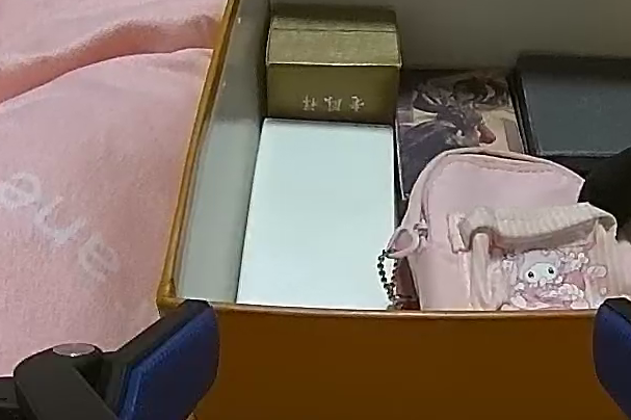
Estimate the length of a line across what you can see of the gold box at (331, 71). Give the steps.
Actual size: about 5.2 cm
Edges: (329, 121), (335, 10)
Apparent size = sqrt((335 - 329)^2 + (121 - 10)^2) = 111 px
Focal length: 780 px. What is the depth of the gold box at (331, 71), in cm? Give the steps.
Distance from the camera = focal length * actual size / apparent size = 780 * 5.2 / 111 = 36.5 cm
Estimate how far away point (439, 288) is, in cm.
24.6
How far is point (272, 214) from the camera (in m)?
0.306
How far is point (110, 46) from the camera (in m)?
0.345
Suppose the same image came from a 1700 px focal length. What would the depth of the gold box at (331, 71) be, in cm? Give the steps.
Distance from the camera = focal length * actual size / apparent size = 1700 * 5.2 / 111 = 79.6 cm
